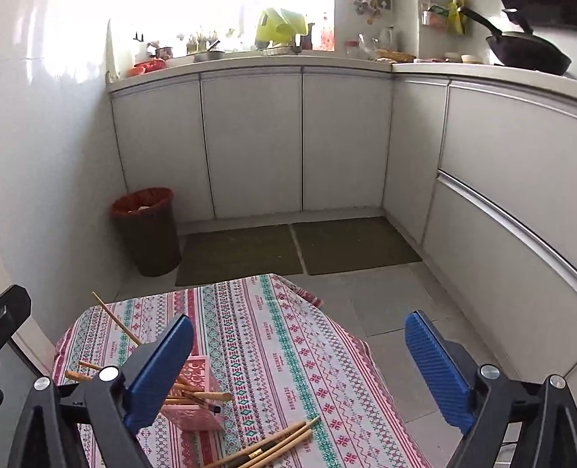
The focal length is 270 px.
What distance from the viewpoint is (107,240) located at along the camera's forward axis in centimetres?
88.5

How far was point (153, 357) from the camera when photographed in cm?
7.8

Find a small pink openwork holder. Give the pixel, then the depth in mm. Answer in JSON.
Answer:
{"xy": [196, 418], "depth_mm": 271}

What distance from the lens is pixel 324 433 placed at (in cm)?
30.1

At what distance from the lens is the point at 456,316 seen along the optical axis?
0.774 metres

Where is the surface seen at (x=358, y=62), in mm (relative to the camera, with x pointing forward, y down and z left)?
(936, -706, -276)

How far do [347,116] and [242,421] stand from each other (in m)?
1.111

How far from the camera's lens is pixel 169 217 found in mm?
977

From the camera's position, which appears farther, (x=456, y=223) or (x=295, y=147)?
(x=295, y=147)

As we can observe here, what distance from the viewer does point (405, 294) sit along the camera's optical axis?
0.895 meters

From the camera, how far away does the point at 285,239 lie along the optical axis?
4.019 feet

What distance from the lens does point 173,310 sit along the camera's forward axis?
503 mm

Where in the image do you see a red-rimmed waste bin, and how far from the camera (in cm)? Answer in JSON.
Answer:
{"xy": [146, 227], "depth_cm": 90.5}

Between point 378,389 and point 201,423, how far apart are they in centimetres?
26.4

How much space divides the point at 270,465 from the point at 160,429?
0.169 meters

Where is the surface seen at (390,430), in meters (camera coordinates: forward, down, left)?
(0.291, 0.275, -0.139)

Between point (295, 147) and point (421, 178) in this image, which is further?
point (295, 147)

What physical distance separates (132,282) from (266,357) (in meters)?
0.821

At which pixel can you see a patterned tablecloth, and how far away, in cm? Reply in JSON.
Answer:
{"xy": [286, 348], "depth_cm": 44.0}

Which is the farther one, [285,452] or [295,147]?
[295,147]
